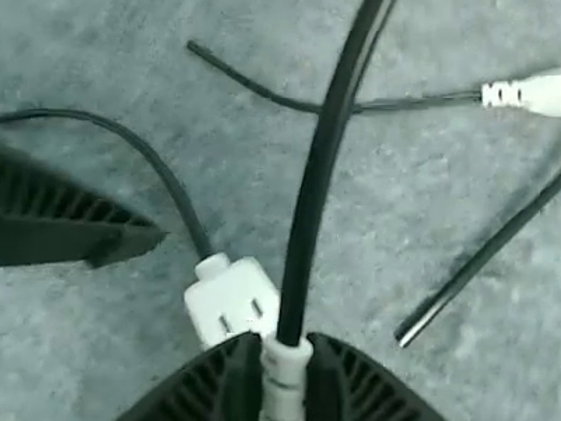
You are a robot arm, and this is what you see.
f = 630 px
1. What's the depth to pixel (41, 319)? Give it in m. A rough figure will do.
0.24m.
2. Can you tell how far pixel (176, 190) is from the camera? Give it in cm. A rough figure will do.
24cm.
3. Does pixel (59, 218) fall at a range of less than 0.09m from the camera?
No.
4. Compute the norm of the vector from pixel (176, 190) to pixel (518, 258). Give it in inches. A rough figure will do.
5in.
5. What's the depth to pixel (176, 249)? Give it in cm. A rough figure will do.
24cm.
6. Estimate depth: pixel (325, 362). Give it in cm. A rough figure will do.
11cm.
